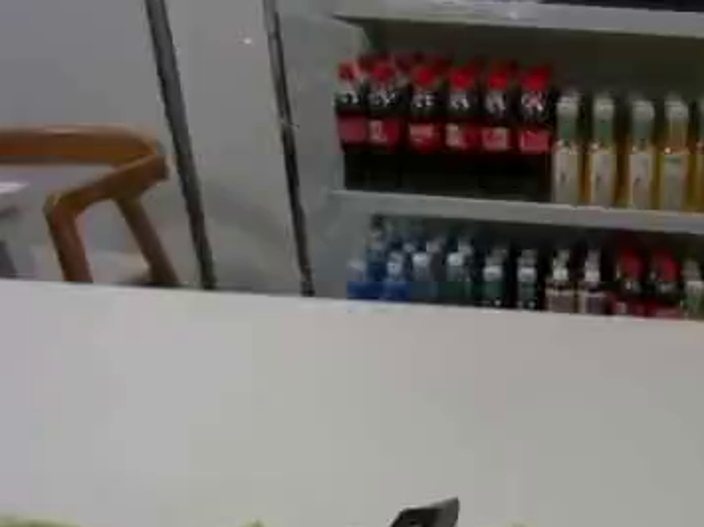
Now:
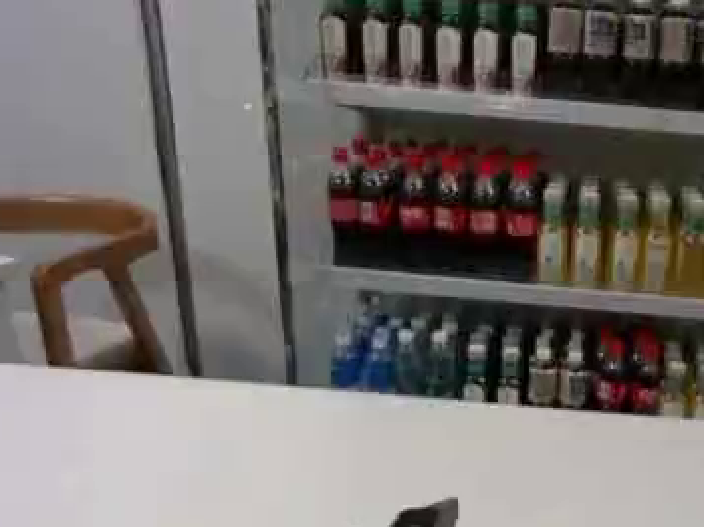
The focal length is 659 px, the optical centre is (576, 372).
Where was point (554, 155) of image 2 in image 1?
[566, 66]
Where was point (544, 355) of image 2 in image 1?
[560, 276]
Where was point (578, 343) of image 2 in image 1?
[594, 264]
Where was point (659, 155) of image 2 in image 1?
[676, 62]
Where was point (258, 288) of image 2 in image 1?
[270, 217]
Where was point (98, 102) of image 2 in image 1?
[94, 25]
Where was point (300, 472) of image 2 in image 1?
[325, 377]
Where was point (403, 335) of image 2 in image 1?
[418, 260]
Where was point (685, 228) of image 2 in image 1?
[703, 141]
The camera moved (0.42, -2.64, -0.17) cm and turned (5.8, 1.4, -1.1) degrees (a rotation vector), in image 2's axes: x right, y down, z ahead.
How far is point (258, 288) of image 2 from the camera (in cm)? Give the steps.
Match in image 1: (270, 217)
Lens distortion: small
Corrected for the turn = (270, 217) rotated by (-5.8, -1.4, 1.1) degrees = (259, 279)
Parallax in y = 279 - 288 = -9 px, too small to triangulate
Estimated depth ≈ 198.9 cm
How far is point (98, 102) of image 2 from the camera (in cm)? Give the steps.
Match in image 1: (94, 25)
Lens distortion: too large to triangulate
Estimated depth ≈ 182.5 cm
